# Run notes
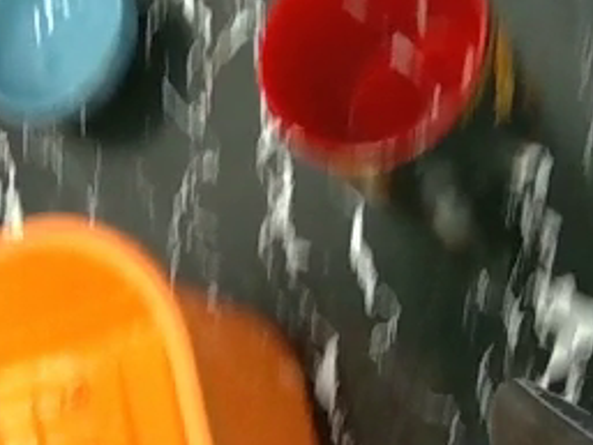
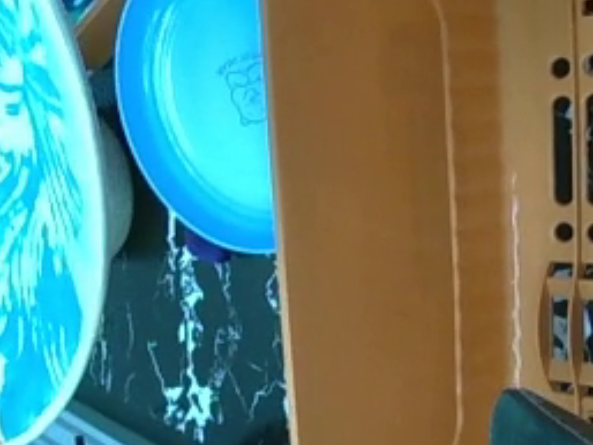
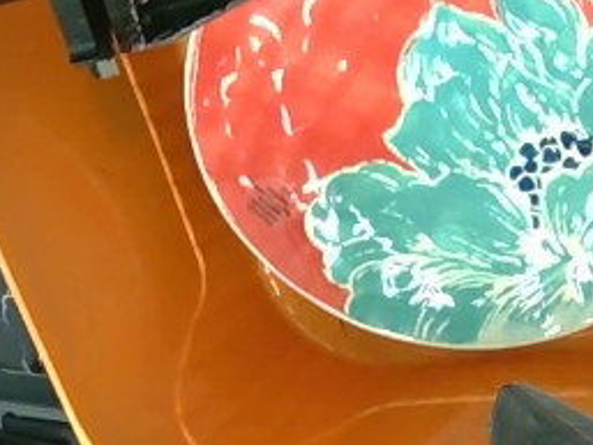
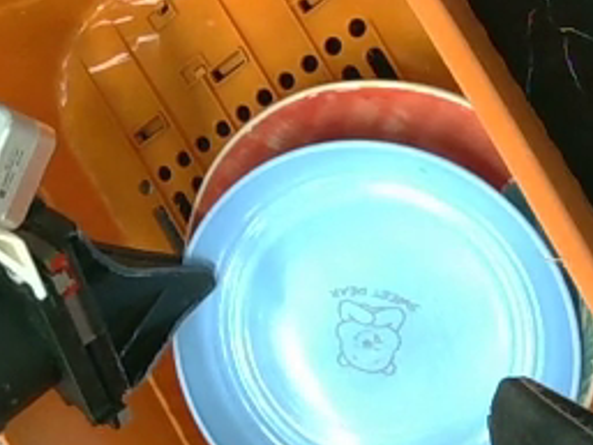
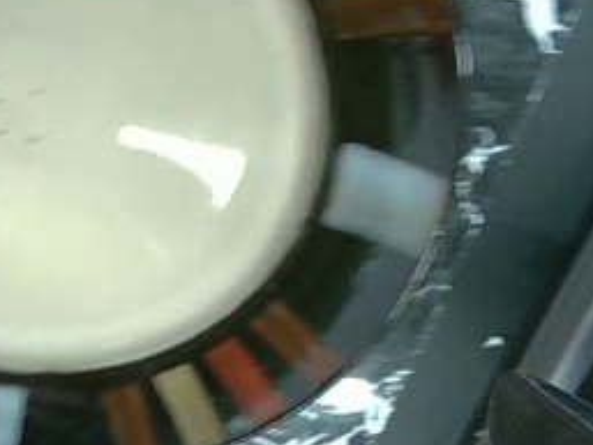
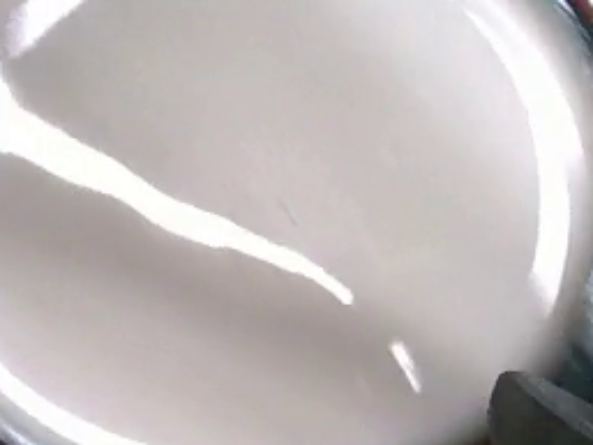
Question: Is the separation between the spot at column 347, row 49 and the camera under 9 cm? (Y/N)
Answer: N

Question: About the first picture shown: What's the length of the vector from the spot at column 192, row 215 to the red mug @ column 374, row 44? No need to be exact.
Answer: About 15 cm

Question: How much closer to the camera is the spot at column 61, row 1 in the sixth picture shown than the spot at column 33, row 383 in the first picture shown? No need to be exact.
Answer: 34 cm

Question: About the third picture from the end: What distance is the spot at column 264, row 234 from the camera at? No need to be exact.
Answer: About 47 cm

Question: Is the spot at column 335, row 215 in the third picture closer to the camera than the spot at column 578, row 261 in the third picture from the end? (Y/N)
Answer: N

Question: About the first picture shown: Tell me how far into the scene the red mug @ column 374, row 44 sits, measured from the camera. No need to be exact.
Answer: About 46 cm

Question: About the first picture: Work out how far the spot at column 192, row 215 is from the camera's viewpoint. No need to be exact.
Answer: About 54 cm

